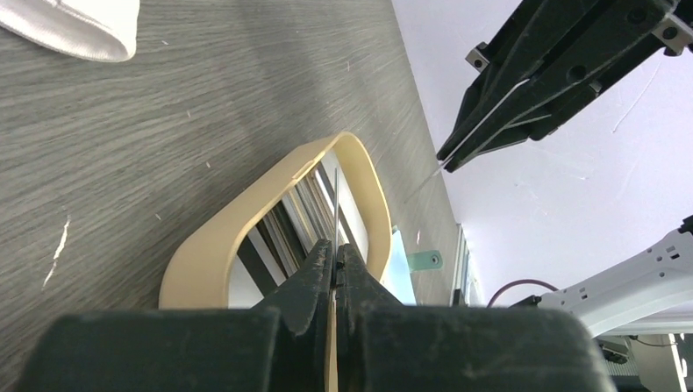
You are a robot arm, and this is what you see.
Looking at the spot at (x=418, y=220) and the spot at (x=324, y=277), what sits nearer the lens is the spot at (x=324, y=277).
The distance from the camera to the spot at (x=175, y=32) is 19.4 centimeters.
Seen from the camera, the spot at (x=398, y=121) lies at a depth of 55.1 centimeters.
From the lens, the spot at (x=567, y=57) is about 20.0 centimeters away.
